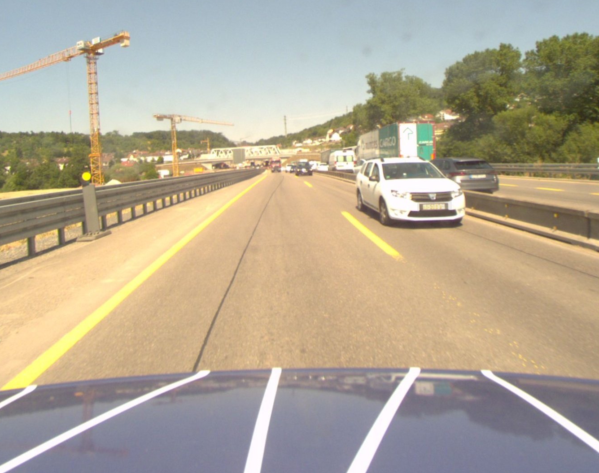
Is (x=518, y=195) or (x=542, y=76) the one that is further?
(x=542, y=76)

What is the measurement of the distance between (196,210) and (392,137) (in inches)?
782

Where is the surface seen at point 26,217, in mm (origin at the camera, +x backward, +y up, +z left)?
(-7117, 349, 4924)

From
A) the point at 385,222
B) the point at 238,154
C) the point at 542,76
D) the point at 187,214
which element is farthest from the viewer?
the point at 542,76

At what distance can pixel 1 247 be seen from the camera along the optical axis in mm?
6479

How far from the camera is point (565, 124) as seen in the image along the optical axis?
231ft

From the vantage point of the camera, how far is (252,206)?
1511 centimetres

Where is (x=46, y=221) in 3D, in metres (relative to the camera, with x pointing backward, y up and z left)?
(-7.63, 0.29, 4.87)

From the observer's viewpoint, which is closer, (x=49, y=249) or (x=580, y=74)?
(x=49, y=249)

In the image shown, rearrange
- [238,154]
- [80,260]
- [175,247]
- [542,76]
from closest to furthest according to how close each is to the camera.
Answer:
1. [80,260]
2. [175,247]
3. [238,154]
4. [542,76]

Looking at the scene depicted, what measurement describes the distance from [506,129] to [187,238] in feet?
261

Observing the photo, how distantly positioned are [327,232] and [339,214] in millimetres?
2769

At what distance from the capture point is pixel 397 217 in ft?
36.3

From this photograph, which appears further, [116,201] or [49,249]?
[116,201]

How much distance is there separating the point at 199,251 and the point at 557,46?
296 ft

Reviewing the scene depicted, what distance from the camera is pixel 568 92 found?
76374 millimetres

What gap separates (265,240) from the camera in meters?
8.65

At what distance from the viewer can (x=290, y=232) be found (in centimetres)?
918

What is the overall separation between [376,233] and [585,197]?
985 cm

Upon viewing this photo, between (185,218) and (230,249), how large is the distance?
5.32m

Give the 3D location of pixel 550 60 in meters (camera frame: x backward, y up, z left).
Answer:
(-75.26, 33.20, -47.11)

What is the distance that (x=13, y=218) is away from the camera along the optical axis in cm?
668

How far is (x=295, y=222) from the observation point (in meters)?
10.6
